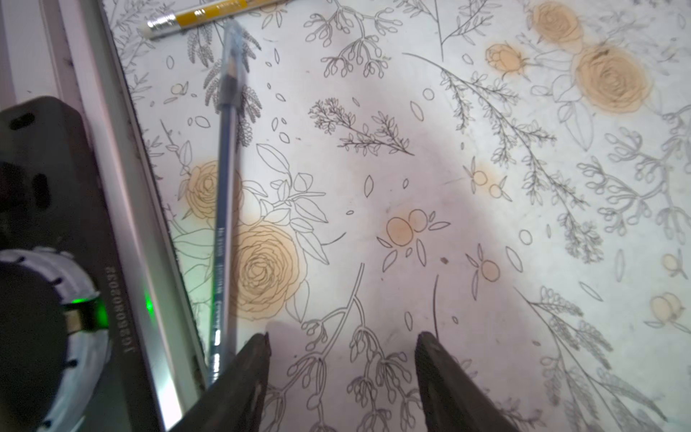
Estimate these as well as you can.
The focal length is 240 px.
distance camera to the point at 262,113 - 12.2 cm.
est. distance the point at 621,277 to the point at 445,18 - 14.6 cm.
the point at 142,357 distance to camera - 9.6 cm.
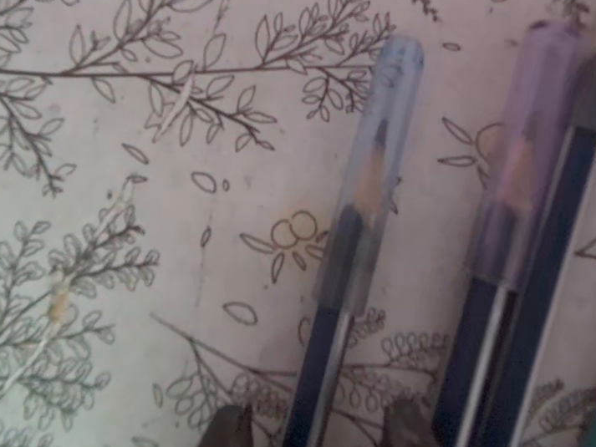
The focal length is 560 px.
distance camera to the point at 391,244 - 10.8 cm.
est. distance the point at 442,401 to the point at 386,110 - 5.1 cm.
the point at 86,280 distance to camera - 10.9 cm.
